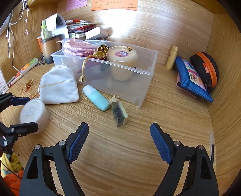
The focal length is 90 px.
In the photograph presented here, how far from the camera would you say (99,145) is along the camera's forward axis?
0.12m

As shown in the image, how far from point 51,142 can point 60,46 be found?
14.70 inches

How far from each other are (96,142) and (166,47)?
1.314 feet

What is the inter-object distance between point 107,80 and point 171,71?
287 millimetres

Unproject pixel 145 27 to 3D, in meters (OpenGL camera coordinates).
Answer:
(0.104, 0.288, -0.277)

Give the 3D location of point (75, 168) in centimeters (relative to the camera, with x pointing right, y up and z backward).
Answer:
(-6.1, -9.5, -9.5)

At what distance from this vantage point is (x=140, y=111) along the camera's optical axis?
17.5 centimetres

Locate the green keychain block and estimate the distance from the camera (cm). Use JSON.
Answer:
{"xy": [119, 112], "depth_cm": 14.3}

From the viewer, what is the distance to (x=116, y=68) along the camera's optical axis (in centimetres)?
14.0

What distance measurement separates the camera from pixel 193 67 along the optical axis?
232mm

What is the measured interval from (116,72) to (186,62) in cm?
26.2

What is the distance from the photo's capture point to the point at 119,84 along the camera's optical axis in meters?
0.16

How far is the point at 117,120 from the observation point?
13.9 cm

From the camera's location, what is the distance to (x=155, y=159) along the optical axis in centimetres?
11.3

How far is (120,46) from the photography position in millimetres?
203

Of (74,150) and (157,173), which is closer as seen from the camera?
(74,150)

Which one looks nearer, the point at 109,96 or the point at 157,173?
the point at 157,173

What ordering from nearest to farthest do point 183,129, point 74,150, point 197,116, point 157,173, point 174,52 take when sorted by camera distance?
point 74,150
point 157,173
point 183,129
point 197,116
point 174,52
